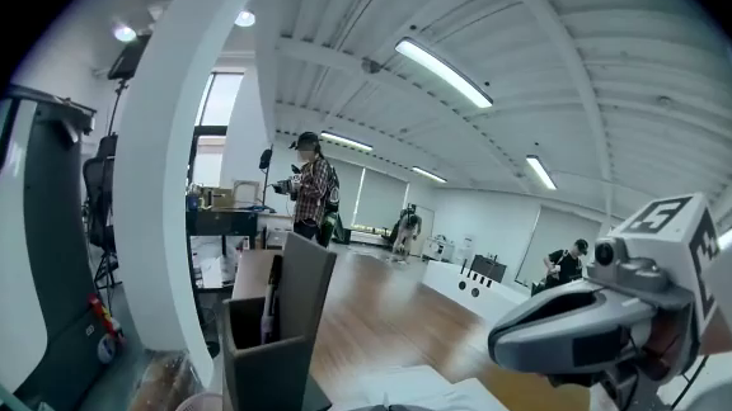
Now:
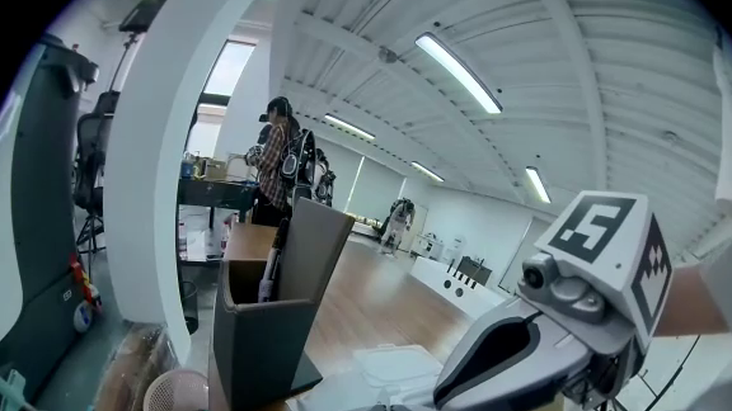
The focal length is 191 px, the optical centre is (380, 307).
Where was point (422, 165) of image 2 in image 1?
[423, 169]
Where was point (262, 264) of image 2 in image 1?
[261, 300]
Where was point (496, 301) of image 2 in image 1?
[513, 296]
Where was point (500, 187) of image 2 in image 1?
[503, 180]
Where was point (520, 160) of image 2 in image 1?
[519, 150]
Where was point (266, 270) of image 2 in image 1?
[265, 306]
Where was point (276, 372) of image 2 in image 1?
[283, 404]
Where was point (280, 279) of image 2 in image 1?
[279, 313]
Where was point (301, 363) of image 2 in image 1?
[307, 394]
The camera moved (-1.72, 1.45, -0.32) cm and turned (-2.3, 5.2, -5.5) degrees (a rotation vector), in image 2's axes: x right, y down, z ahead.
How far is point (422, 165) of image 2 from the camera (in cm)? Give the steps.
In image 1: (423, 169)
Lens distortion: too large to triangulate
Depth by eye ≈ 412.8 cm
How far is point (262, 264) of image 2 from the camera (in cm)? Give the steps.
In image 1: (261, 300)
Lens distortion: too large to triangulate
Depth by eye ≈ 15.4 cm
